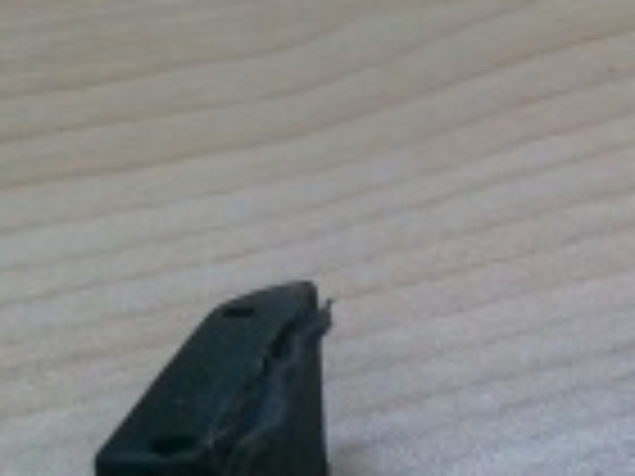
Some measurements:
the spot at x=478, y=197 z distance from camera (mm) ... 131
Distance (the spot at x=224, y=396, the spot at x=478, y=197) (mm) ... 65
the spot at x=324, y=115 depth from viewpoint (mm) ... 144
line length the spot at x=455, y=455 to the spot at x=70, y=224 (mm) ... 61
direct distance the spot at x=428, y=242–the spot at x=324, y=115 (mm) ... 28
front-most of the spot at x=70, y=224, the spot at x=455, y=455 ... spot at x=455, y=455
